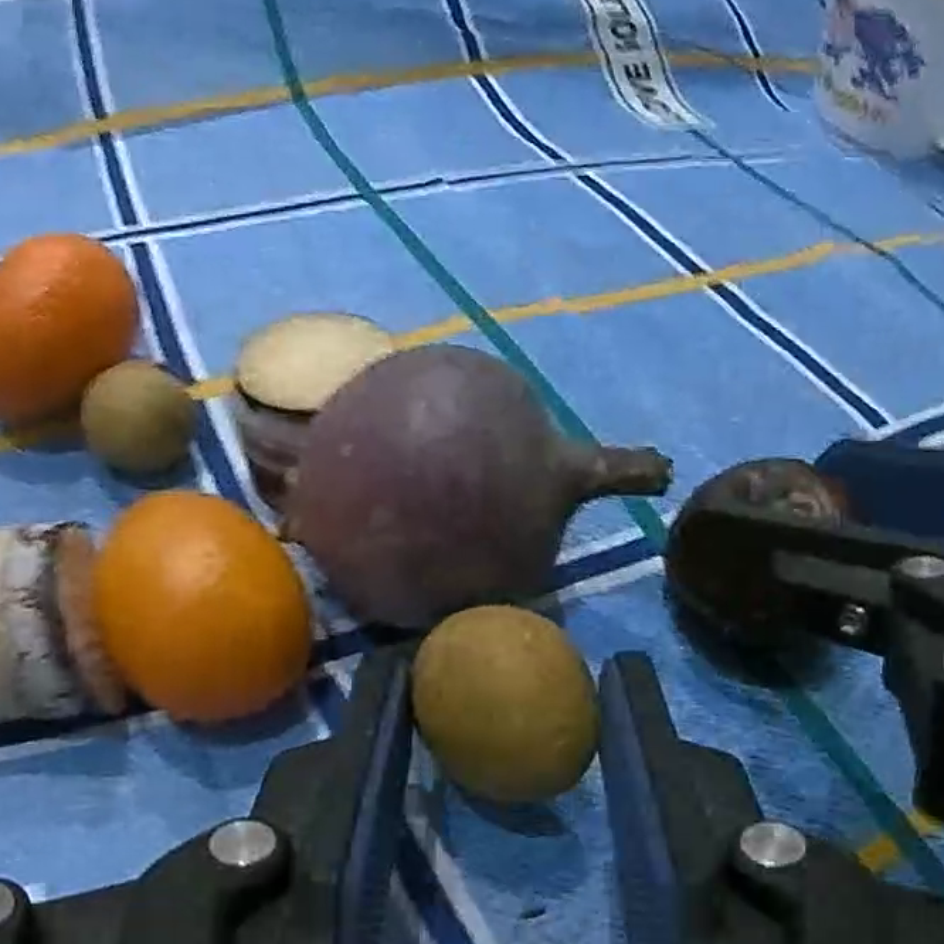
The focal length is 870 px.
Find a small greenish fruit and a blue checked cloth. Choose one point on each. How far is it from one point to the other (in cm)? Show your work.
Small greenish fruit: at (499, 689), depth: about 11.3 cm
Blue checked cloth: at (397, 132), depth: about 30.9 cm
Gap across the image: about 15.5 cm
Depth gap = 30.9 - 11.3 = 19.6 cm
Total distance = sqrt(gap across the image^2 + depth gap^2) = sqrt(15.5^2 + 19.6^2) = 25.0 cm
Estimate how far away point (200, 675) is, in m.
0.126
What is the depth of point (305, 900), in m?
0.073
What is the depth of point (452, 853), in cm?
12.7
